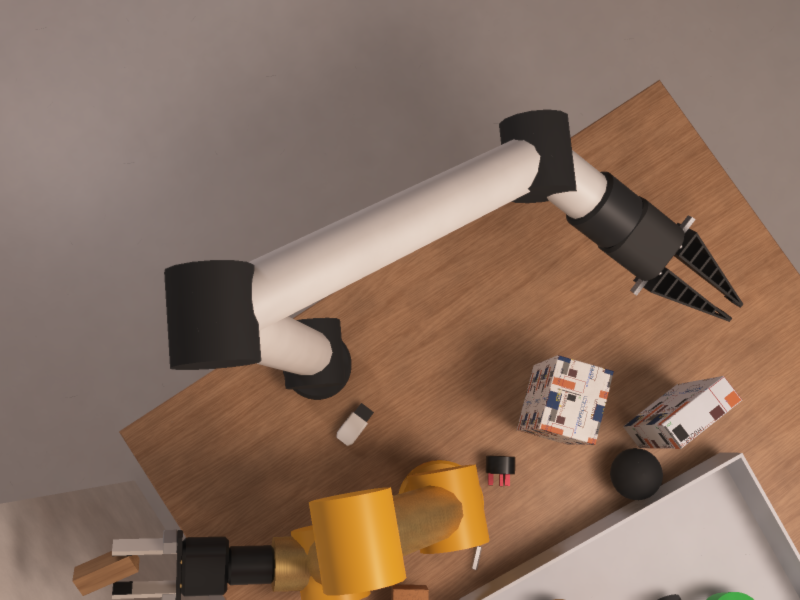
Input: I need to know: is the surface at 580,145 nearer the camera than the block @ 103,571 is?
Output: nope
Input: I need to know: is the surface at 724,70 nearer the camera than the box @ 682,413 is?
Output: nope
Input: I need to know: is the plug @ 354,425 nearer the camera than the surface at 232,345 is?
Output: nope
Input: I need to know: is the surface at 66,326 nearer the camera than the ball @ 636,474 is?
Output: nope
